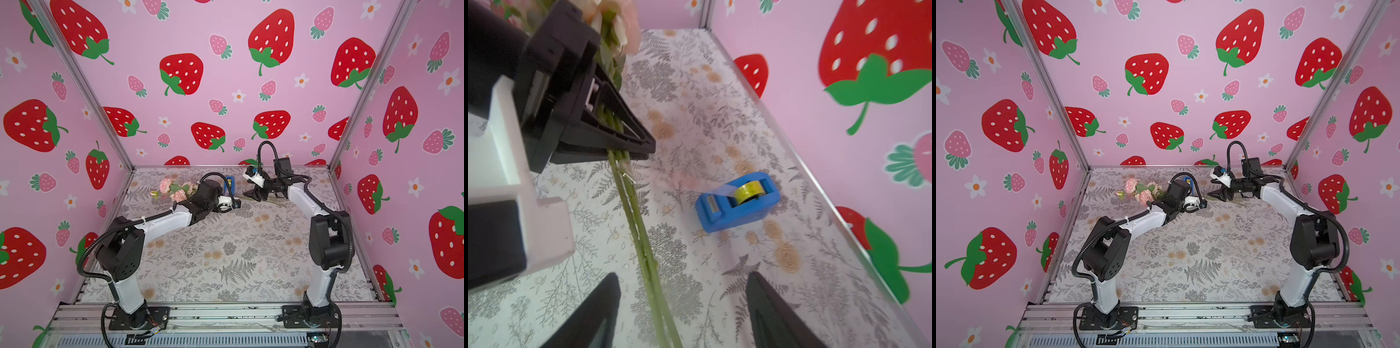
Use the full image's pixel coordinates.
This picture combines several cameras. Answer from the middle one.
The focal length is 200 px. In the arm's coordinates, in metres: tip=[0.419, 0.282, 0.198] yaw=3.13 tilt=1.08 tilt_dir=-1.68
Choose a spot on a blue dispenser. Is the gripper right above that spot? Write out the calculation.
Blue dispenser: pixel (737, 201)
Going straight down, the gripper lands at: (657, 307)
Offset right in the picture ~ 0.104 m
Offset up in the picture ~ 0.121 m
Picture right, in the arm's axes = (cos(yaw), sin(yaw)) = (cos(3.13), sin(3.13)) = (-1.000, 0.012)
Picture up, in the arm's axes = (-sin(yaw), cos(yaw)) = (-0.012, -1.000)
Move = offset right * picture right + offset up * picture up = 0.104 * (-1.000, 0.012) + 0.121 * (-0.012, -1.000) = (-0.105, -0.120) m
Goal = tip + move = (0.419, 0.282) + (-0.105, -0.120) = (0.314, 0.162) m
Distance to move = sqrt((-0.105)**2 + (-0.120)**2) = 0.159 m
Lined up (within 0.02 m)? 0.159 >= 0.02, so no
